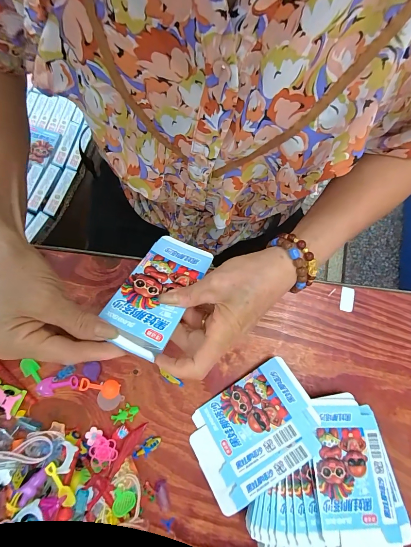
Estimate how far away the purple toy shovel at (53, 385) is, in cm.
33.9
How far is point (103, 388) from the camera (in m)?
0.342
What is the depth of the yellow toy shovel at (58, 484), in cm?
29.7
